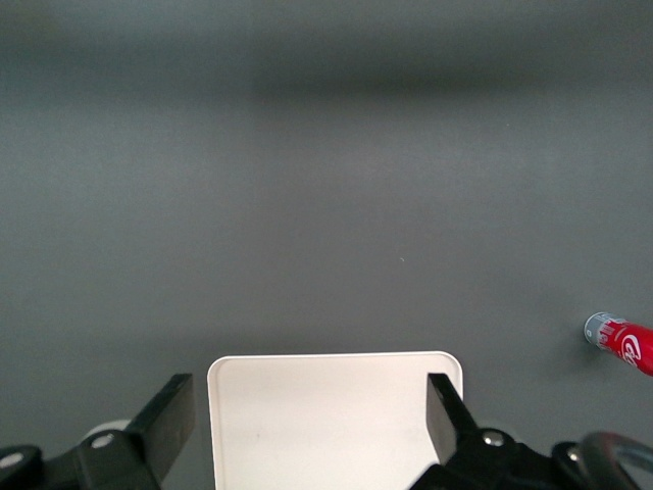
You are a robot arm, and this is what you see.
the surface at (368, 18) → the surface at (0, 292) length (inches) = 27.8
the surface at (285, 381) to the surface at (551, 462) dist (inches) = 21.3
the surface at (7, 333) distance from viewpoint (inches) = 24.4
